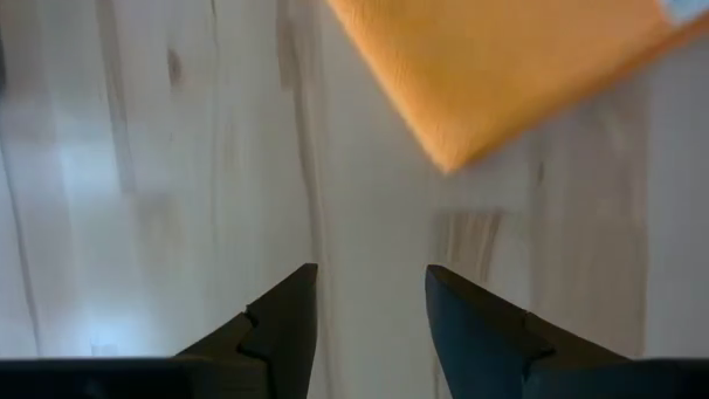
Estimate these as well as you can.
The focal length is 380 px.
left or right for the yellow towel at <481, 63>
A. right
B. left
A
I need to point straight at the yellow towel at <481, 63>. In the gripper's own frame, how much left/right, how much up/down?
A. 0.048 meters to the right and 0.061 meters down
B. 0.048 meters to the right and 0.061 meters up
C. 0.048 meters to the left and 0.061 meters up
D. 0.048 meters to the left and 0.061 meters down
B
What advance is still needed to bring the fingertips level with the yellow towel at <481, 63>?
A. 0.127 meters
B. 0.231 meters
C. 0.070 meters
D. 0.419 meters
C
